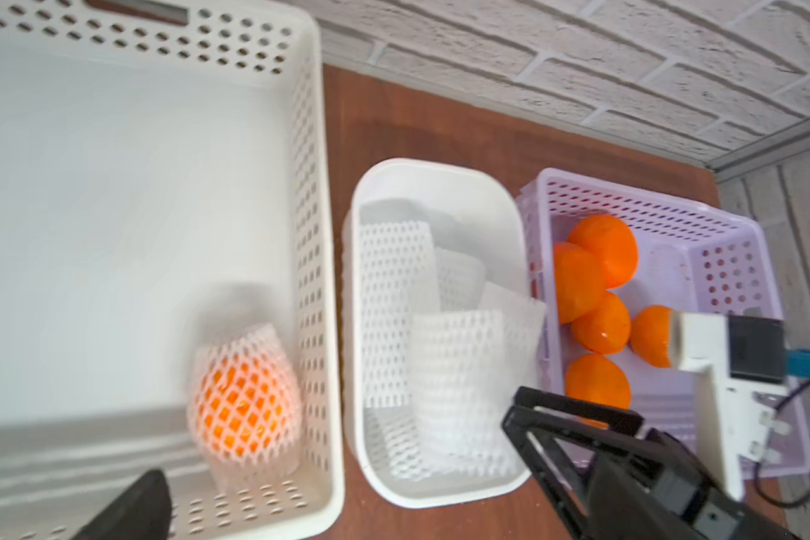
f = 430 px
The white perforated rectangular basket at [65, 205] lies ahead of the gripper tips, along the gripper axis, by 23 centimeters.
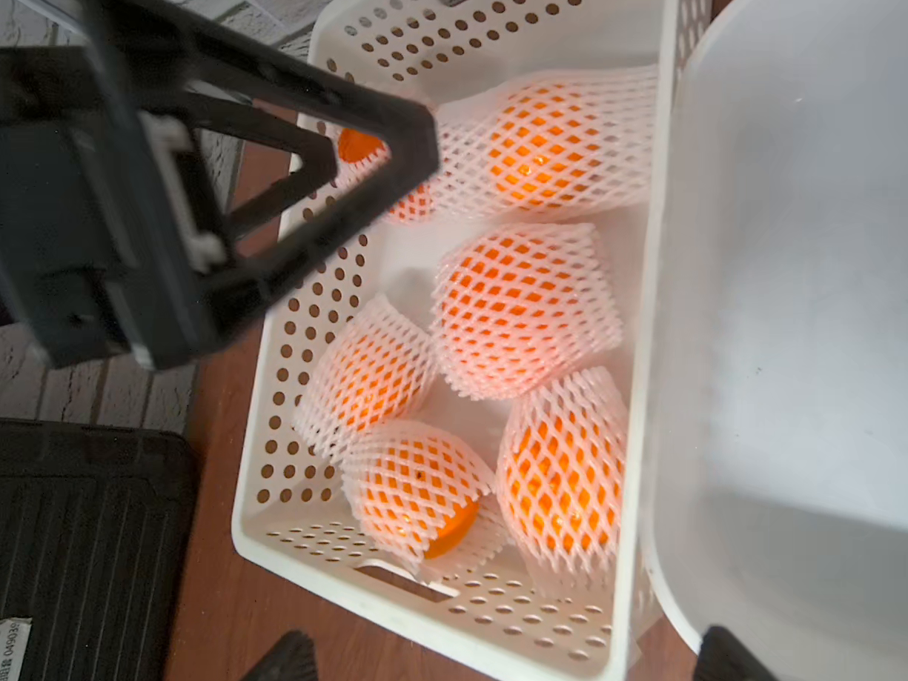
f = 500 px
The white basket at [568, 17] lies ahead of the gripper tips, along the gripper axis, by 30 centimeters.
